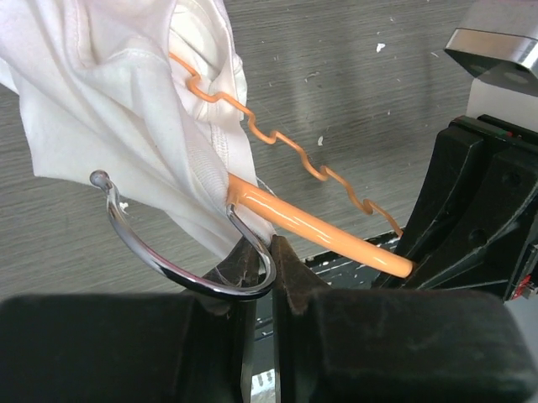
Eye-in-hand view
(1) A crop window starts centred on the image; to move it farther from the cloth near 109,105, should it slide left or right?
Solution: Right.
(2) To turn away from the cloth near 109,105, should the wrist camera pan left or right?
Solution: Right.
